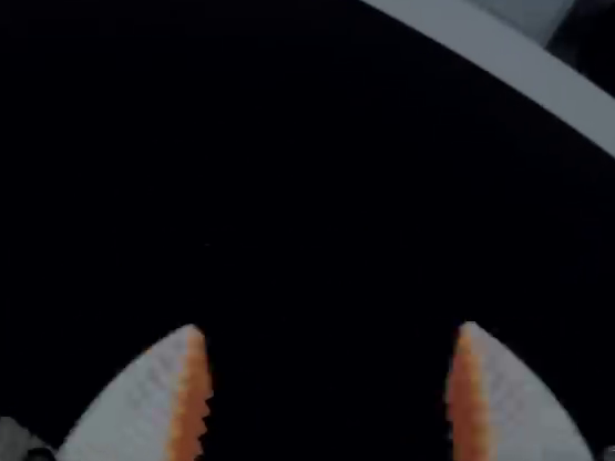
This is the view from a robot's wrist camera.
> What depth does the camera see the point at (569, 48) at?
333.5 centimetres
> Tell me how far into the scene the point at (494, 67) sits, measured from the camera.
68.6 centimetres
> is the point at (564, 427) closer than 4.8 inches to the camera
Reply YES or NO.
NO
